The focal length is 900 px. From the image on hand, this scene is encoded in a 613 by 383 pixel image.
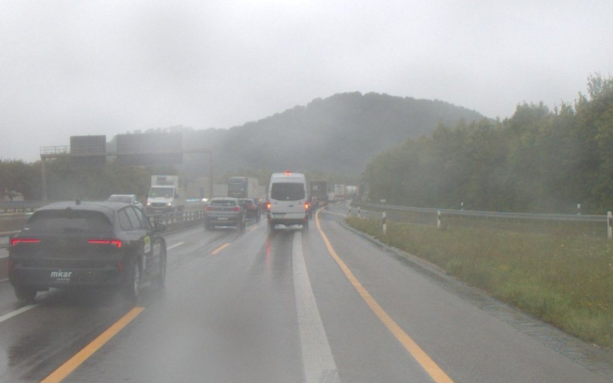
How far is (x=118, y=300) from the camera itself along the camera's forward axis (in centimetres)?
1220

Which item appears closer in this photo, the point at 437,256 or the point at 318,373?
the point at 318,373

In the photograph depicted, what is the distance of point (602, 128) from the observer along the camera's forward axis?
5007 centimetres

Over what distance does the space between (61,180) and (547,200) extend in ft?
167

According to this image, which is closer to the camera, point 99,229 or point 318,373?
point 318,373

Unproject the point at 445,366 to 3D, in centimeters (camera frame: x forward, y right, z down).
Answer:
(842, 131, 156)

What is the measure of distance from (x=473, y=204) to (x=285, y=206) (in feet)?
118

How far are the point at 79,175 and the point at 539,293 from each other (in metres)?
6.95

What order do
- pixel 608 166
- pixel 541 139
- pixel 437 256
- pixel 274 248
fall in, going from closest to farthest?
pixel 437 256 → pixel 274 248 → pixel 608 166 → pixel 541 139

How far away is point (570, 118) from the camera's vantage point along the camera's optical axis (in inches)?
2335

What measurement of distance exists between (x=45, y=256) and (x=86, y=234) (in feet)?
2.03

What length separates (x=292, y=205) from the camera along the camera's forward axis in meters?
41.9

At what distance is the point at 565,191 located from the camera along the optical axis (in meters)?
56.5

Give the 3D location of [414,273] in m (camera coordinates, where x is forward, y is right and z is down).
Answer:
(18.74, 2.26, 1.63)

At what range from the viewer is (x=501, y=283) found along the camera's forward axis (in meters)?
15.8

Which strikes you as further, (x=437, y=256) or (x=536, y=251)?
(x=536, y=251)

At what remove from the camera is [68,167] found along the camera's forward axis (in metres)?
12.1

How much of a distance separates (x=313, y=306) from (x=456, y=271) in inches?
277

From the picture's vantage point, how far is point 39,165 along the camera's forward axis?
39.4ft

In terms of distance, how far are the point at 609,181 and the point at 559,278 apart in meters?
36.4

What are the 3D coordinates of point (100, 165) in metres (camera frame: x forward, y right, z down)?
(12.24, -2.80, -0.34)

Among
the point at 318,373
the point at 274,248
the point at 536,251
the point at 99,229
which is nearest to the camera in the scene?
the point at 318,373

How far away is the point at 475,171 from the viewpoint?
77784mm
